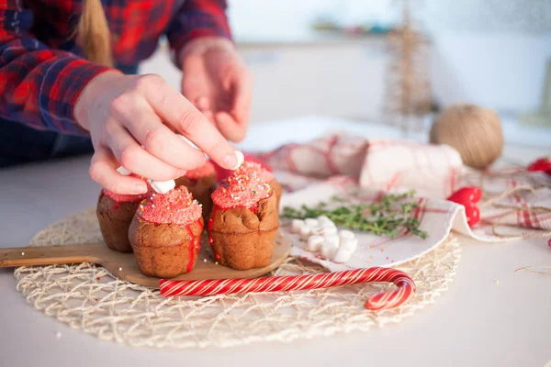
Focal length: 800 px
Can you estimate how wide the muffin with red frosting at (243,222) actually is, in mm? Number only.
58
How far back from the lens is the thyme sprig, in mm? Number only.
799
Quick question, how long is the candy cane at (301,285), in mm? Number only.
195
How long is the thyme sprig physically, in mm? Number only.
130
